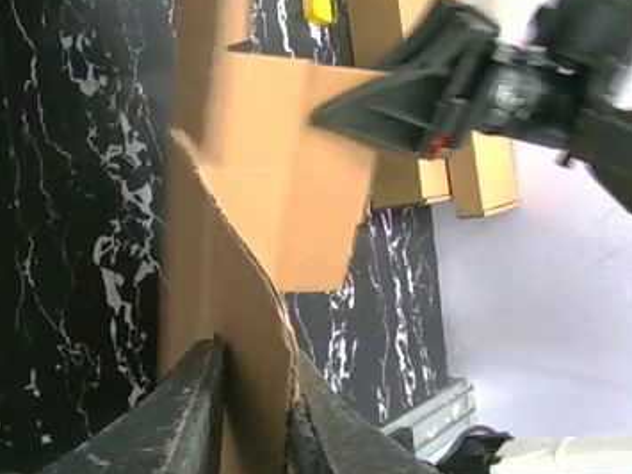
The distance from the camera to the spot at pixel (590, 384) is 0.860 m.
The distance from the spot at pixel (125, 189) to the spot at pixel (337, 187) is 0.156 m.
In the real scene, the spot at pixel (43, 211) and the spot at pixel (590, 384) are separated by 0.695 m, point to point.
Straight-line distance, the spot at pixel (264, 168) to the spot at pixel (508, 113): 0.181 m.
